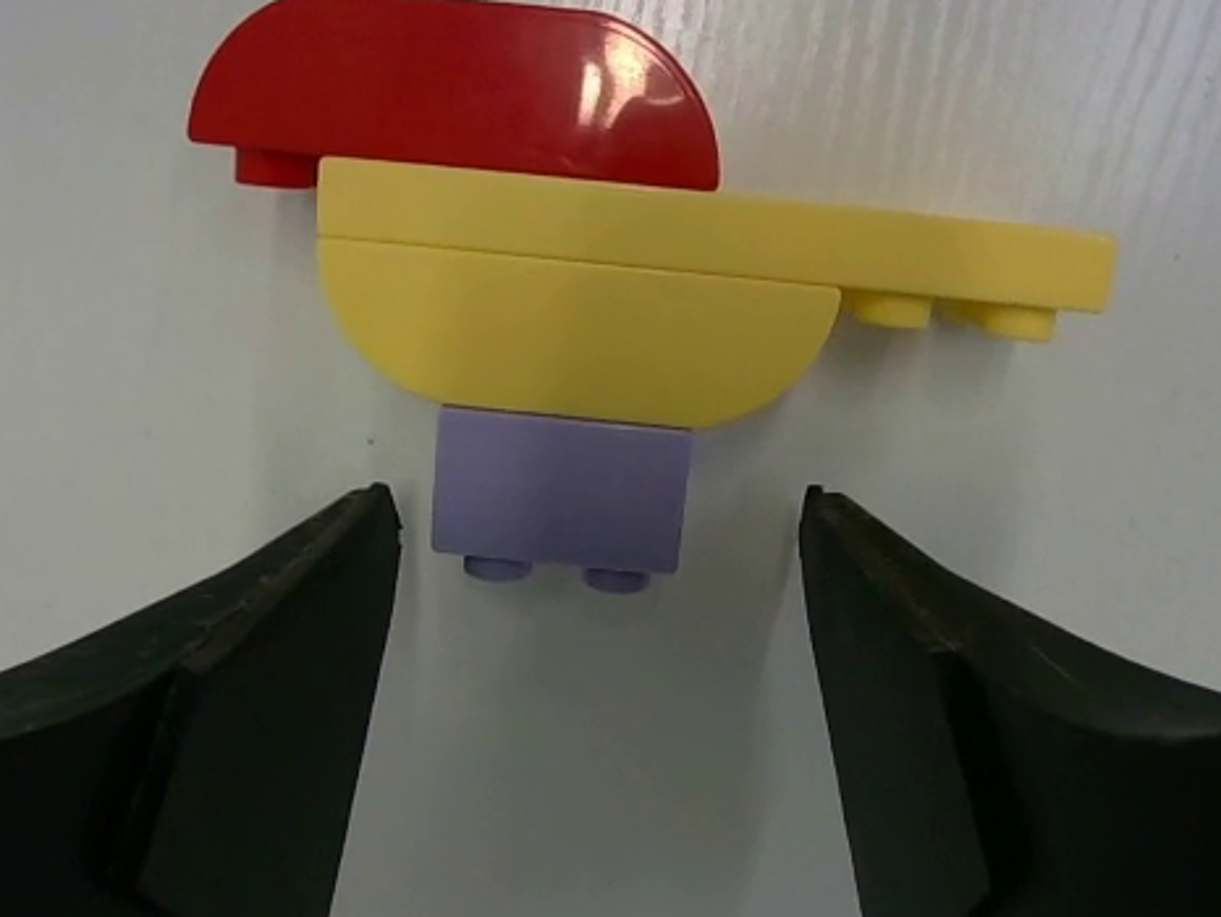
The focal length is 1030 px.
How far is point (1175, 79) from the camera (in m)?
0.14
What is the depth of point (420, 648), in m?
0.17
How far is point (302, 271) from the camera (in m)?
0.15
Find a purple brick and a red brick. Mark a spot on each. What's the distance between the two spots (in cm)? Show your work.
Purple brick: at (559, 499), depth ≈ 12.8 cm
Red brick: at (451, 87), depth ≈ 12.2 cm
Gap across the image ≈ 5.1 cm
Depth gap = 12.8 − 12.2 = 0.6 cm
Straight-line distance = √(gap across the image² + depth gap²) = √(5.1² + 0.6²) = 5.1 cm
